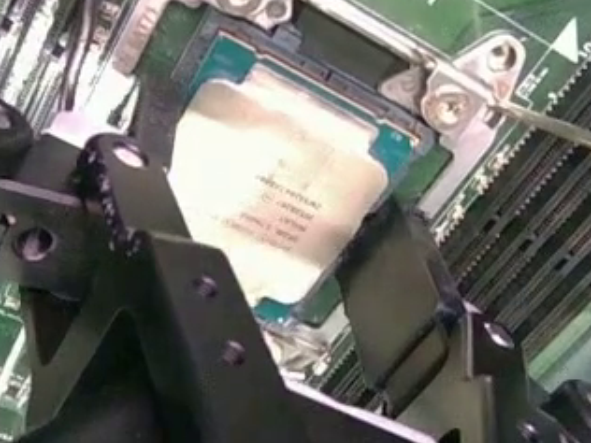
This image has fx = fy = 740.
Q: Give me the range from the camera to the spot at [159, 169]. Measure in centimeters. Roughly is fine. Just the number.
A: 11
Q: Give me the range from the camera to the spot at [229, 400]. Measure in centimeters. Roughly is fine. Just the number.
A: 7
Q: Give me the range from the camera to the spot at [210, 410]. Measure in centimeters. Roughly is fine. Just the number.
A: 7
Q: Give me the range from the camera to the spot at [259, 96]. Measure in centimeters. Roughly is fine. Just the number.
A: 14
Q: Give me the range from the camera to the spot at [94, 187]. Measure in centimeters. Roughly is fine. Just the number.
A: 10
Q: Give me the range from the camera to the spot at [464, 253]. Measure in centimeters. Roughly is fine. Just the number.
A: 17
